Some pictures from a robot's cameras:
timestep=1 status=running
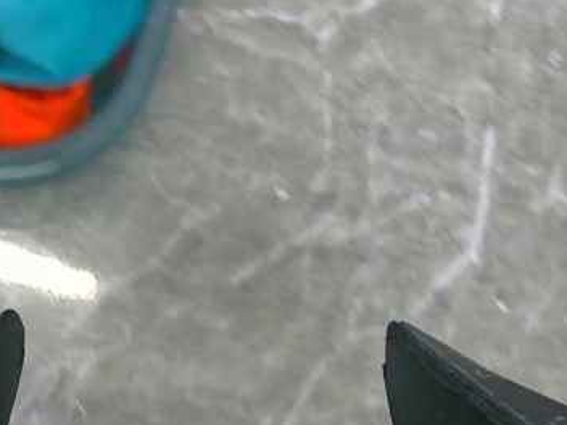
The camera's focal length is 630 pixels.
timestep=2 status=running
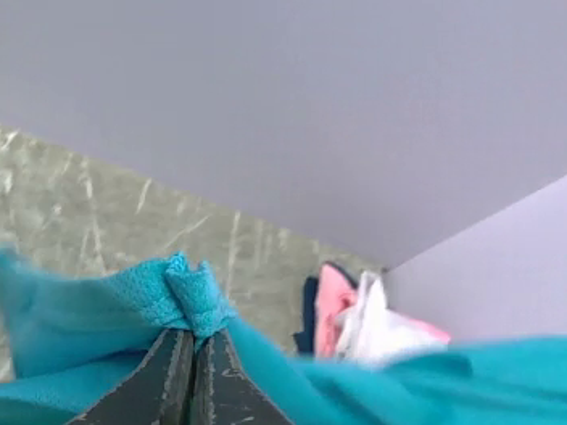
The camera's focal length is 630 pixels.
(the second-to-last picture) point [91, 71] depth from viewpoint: 29.5 cm
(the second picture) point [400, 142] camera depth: 82.7 cm
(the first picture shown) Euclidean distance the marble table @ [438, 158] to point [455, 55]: 8.0 cm
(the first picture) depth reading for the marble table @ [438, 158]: 45.4 cm
